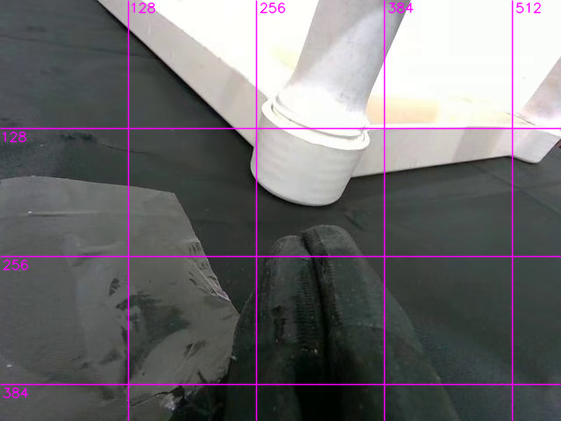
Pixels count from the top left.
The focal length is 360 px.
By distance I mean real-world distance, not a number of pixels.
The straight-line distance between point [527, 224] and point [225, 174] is 9.0 inches.
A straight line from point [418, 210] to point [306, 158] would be 3.8 inches long.
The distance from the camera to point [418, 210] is 8.9 inches.
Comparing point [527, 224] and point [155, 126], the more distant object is point [527, 224].
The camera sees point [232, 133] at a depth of 9.0 inches.
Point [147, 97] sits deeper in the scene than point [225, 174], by 2.0 inches.
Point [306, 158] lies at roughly 6.7 inches from the camera.
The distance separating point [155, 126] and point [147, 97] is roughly 1.6 inches.
